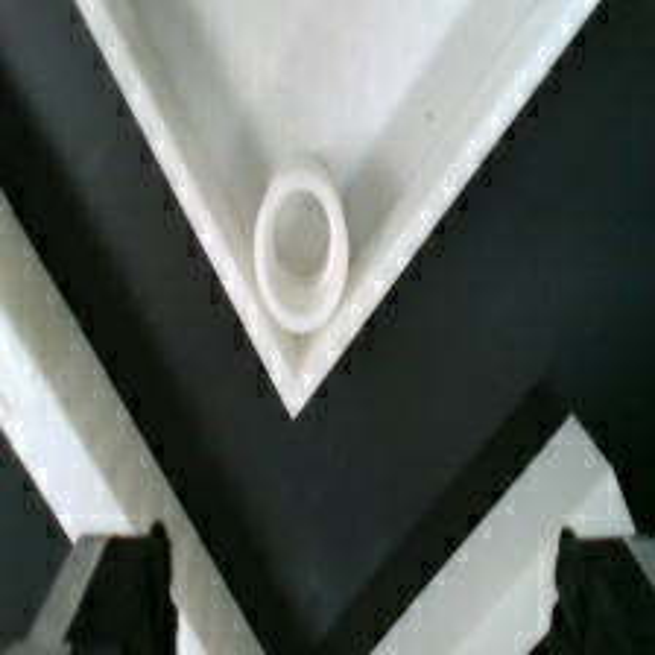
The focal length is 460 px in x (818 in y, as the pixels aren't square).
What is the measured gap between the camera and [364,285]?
0.538ft

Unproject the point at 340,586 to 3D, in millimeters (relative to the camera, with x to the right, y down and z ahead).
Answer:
(4, 68, 213)

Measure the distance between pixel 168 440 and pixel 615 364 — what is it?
19.3 cm

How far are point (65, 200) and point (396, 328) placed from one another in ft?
0.44

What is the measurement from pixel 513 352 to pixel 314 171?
97mm

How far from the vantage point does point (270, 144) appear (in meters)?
0.18

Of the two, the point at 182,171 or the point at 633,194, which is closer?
the point at 182,171

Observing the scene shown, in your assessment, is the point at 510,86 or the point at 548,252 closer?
the point at 510,86

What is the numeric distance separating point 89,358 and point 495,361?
16.6 centimetres

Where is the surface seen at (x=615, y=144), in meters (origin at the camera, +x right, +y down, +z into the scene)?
(0.113, -0.040, 0.185)

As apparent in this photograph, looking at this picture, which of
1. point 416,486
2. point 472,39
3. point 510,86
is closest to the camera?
point 510,86

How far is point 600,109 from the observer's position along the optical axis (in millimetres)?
183

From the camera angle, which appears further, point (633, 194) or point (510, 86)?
point (633, 194)

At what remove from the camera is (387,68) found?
0.18 metres

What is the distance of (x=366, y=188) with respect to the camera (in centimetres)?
18.3

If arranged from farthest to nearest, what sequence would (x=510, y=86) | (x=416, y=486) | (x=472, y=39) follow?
(x=416, y=486) > (x=472, y=39) > (x=510, y=86)

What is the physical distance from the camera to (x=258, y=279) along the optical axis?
0.16 metres

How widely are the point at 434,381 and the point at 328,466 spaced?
1.98 inches

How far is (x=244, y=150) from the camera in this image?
0.585 ft

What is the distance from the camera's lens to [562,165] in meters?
0.18

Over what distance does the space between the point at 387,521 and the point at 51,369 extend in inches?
5.49

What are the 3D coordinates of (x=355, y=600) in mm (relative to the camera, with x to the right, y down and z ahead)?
(11, 73, 214)

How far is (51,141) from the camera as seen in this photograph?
0.17 metres
